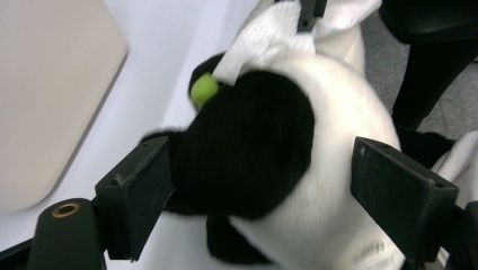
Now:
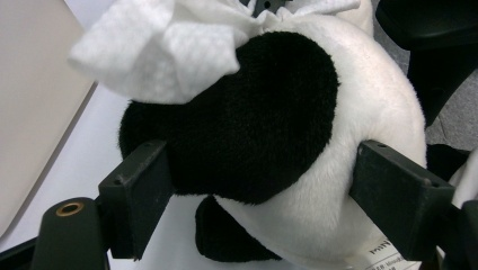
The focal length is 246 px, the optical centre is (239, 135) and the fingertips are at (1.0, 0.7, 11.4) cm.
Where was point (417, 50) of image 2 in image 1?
[417, 43]
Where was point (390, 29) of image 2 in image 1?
[392, 25]
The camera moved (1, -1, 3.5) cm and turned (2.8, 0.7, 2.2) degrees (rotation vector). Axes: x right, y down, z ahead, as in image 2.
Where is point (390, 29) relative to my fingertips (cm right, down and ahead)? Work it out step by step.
Match in image 1: (392, 25)
Lens distortion: small
Without the rotation = (392, 25) rotated by (-2.8, -0.7, -2.2) degrees = (381, 34)
Disparity in x = 381 − 390 = -9 px, too small to triangulate
Depth by eye ≈ 26.6 cm
Right of the camera ≈ 16.6 cm
Down from the camera ≈ -11.6 cm
From the fingertips = (right, down, depth) − fingertips = (16.6, -11.6, 26.6) − (1.0, 0.7, 11.4) = (15.6, -12.3, 15.2) cm
Between the fingers? no
